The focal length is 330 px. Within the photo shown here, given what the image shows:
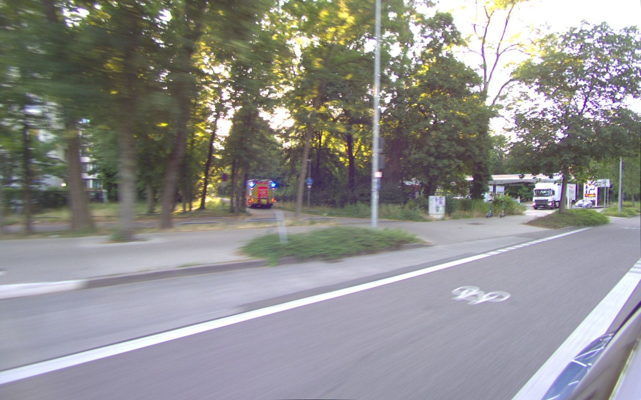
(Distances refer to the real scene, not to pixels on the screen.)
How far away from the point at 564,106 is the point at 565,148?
252 centimetres

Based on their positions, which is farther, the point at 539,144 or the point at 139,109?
the point at 539,144

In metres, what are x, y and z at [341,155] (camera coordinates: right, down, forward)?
(2.82, -4.41, 37.24)

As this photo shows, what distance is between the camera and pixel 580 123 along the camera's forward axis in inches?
640

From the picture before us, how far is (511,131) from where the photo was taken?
21.0 m

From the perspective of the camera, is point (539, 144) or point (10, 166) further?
point (10, 166)

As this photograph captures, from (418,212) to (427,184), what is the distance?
5.63 m

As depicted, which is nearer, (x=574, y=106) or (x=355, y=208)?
(x=574, y=106)

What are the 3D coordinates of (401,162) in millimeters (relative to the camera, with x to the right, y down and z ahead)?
(6636, -2571, 25850)

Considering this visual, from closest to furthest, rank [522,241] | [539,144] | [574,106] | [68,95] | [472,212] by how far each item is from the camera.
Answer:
1. [68,95]
2. [522,241]
3. [574,106]
4. [539,144]
5. [472,212]

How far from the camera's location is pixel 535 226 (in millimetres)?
16753

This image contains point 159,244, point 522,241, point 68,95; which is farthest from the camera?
point 522,241

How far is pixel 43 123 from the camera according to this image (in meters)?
13.2

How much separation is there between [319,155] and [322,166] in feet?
19.8

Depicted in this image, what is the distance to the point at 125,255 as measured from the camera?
7.40 meters

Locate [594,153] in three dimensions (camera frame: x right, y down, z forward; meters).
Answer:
(15.54, -2.28, 18.50)

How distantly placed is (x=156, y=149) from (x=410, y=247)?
20.5 m

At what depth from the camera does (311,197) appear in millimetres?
35293

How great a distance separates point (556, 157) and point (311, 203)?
22.5 m

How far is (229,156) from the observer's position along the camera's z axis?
2152 cm

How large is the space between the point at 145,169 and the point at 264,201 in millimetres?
15652

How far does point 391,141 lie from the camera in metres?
25.3

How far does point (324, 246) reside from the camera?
29.0 feet
